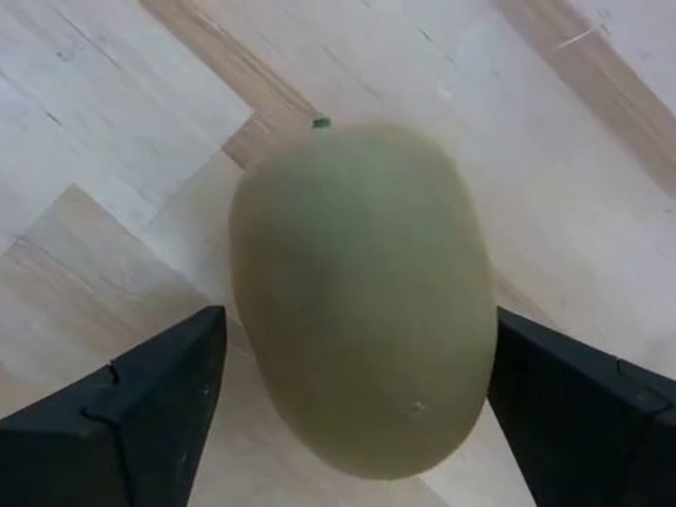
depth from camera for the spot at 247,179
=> 0.111 m
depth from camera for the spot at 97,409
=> 0.061 m
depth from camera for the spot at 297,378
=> 0.086 m
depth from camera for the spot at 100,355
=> 0.110 m
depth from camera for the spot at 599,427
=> 0.069 m
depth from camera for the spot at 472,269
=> 0.086 m
